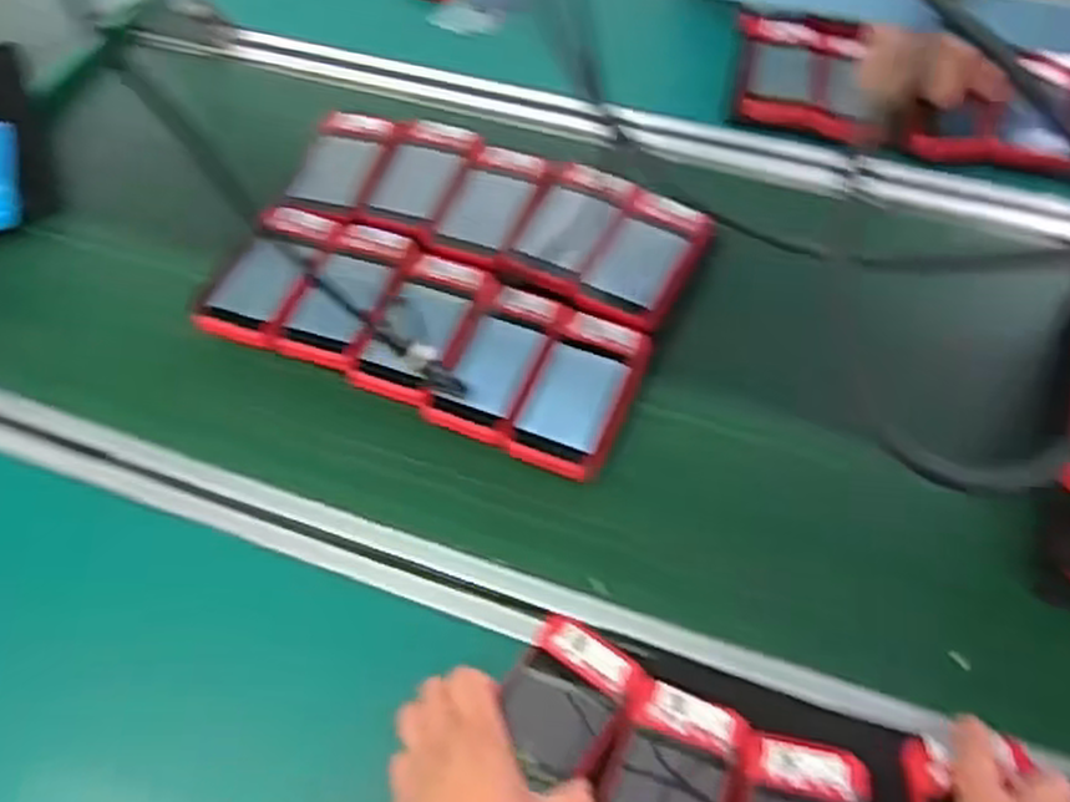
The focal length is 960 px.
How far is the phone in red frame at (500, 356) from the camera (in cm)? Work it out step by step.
Opposite edges: (527, 291), (459, 434)
Physical size ≈ 11.2 cm
Size in pixels = √((527 - 459)² + (434 - 291)²) = 158 px
Distance = focal length × physical size / size in pixels = 960 × 11.2 / 158 = 68.1 cm
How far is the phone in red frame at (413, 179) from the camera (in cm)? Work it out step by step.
Opposite edges: (446, 125), (394, 232)
Physical size ≈ 10.0 cm
Size in pixels = √((446 - 394)² + (232 - 125)²) = 119 px
Distance = focal length × physical size / size in pixels = 960 × 10.0 / 119 = 80.7 cm
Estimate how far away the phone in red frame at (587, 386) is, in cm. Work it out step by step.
Opposite edges: (615, 322), (544, 470)
Physical size ≈ 11.5 cm
Size in pixels = √((615 - 544)² + (470 - 322)²) = 164 px
Distance = focal length × physical size / size in pixels = 960 × 11.5 / 164 = 67.3 cm
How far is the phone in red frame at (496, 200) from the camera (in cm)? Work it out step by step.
Opposite edges: (518, 152), (458, 260)
Physical size ≈ 10.0 cm
Size in pixels = √((518 - 458)² + (260 - 152)²) = 124 px
Distance = focal length × physical size / size in pixels = 960 × 10.0 / 124 = 77.4 cm
